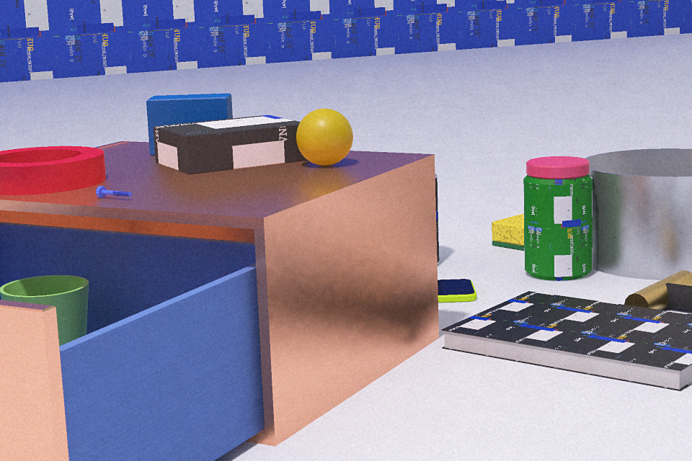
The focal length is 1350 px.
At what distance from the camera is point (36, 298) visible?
1.087 meters

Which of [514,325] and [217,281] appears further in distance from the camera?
[514,325]

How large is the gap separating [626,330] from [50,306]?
60.5 cm

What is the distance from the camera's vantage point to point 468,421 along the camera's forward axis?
1.064 metres

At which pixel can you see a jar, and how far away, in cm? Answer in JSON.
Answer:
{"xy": [558, 218], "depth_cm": 146.7}

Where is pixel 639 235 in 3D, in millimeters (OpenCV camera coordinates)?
(320, 5, 1472)

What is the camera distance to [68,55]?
163.58 inches

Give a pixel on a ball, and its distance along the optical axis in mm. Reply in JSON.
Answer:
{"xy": [324, 137], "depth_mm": 1187}

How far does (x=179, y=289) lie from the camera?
1.137 metres

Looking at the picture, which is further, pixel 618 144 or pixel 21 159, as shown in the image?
pixel 618 144

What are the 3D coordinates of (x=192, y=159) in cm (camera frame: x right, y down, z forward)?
(-13.6, -6.3, 119.4)

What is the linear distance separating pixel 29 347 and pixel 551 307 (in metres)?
0.638

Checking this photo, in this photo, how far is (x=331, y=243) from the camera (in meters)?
1.087

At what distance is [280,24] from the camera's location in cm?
439.2

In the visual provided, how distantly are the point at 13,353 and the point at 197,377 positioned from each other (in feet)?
0.559

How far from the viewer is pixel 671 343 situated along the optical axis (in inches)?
46.56

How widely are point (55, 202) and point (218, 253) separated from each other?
138 mm

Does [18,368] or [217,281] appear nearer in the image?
[18,368]

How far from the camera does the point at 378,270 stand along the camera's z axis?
1.164m
